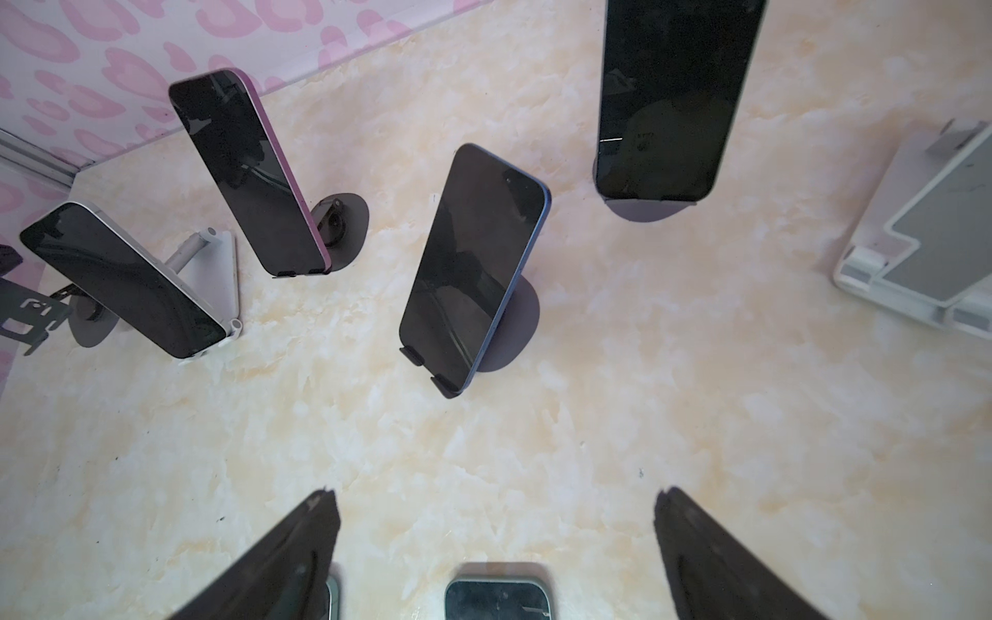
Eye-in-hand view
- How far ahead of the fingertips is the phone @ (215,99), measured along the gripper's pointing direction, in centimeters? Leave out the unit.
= 22.2
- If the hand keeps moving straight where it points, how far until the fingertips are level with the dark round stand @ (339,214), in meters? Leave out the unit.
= 0.300
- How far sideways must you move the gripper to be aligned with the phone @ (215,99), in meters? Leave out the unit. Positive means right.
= -0.192
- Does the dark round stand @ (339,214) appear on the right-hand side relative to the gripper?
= no
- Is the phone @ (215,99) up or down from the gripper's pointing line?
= up
